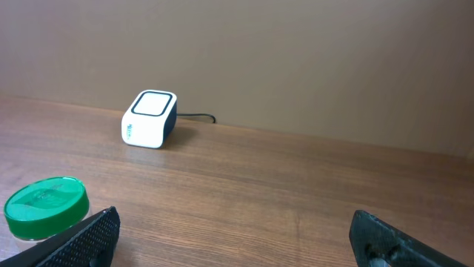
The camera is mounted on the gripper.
Query: Is the jar to the gripper's left or to its right?
Result: left
Query: how far till the fingertips are even with the jar
Result: 10.1 cm
